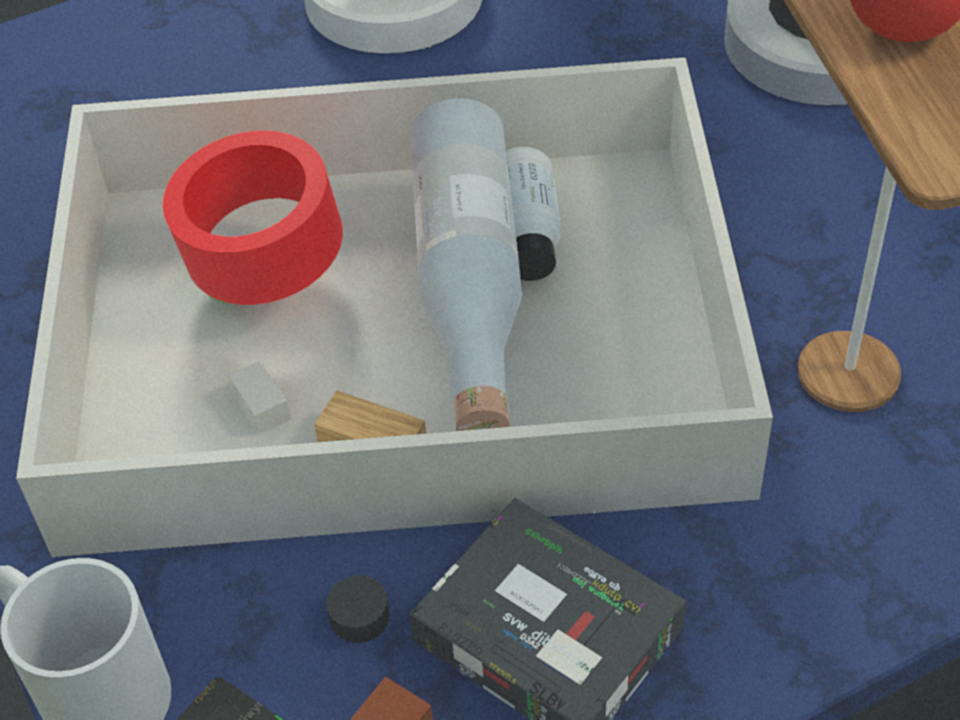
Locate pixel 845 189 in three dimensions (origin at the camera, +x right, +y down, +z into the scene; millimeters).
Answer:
(244, -114, 1048)

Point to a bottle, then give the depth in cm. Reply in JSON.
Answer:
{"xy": [534, 211], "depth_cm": 98.3}

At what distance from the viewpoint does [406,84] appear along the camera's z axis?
3.348 ft

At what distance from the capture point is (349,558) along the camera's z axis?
0.875m

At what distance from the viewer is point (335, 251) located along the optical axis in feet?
3.162

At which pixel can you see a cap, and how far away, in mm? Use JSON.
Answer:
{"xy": [358, 609], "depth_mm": 834}

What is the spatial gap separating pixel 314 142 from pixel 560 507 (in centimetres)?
32.3

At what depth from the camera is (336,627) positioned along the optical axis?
0.836m

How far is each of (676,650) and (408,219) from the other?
14.14 inches

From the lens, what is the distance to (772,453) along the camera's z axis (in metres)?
0.909

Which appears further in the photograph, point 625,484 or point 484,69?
point 484,69

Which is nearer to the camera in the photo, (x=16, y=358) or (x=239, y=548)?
(x=239, y=548)

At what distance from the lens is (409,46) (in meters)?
1.152

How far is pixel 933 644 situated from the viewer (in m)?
0.825

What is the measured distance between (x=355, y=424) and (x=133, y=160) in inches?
10.83

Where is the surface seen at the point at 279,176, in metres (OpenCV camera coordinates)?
(-0.126, -0.115, 0.987)

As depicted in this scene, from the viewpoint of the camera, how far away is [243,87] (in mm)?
1142

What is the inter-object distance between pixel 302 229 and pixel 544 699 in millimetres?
314

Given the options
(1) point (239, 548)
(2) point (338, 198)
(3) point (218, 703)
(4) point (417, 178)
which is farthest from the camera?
(2) point (338, 198)
